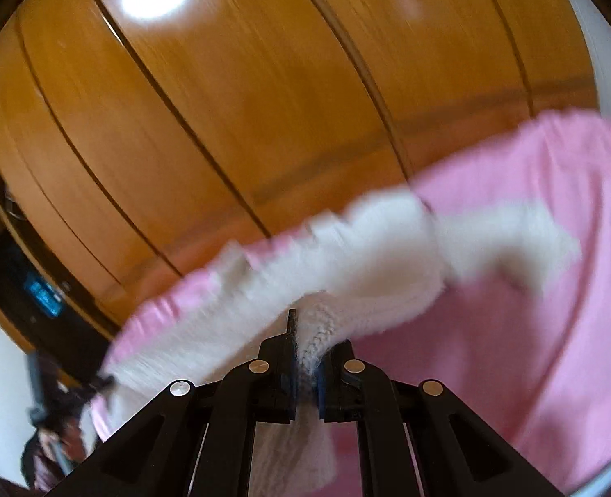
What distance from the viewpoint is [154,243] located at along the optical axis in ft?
2.163

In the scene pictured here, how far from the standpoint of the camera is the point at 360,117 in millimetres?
413

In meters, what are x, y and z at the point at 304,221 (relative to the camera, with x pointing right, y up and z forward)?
(-0.002, 0.063, 0.583)

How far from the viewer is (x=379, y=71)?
1.143 ft

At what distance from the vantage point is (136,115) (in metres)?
0.402

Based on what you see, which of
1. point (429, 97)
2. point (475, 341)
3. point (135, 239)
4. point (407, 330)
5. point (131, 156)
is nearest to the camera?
point (475, 341)

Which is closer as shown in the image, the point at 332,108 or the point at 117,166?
the point at 332,108

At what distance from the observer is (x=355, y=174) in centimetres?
49.4

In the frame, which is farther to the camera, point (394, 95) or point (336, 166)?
point (336, 166)

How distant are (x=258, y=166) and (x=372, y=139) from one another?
0.237 metres

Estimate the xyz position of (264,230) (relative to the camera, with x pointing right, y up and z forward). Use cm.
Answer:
(-9.9, 4.5, 61.1)

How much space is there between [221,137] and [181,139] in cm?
9.3

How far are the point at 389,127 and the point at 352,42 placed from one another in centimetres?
17.8

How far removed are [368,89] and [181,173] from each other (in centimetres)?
43.3

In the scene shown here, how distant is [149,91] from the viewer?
0.369 meters

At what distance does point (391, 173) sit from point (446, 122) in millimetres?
162

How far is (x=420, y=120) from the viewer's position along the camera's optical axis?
15.78 inches

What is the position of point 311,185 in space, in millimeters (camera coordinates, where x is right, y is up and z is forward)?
(12, 133, 520)

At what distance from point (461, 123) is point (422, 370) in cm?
45.0

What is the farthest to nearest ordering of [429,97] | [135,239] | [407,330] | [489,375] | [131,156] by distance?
[135,239] → [131,156] → [429,97] → [407,330] → [489,375]

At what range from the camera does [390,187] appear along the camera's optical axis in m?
0.505

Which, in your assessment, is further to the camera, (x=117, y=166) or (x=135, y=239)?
(x=135, y=239)

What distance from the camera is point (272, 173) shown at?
508mm
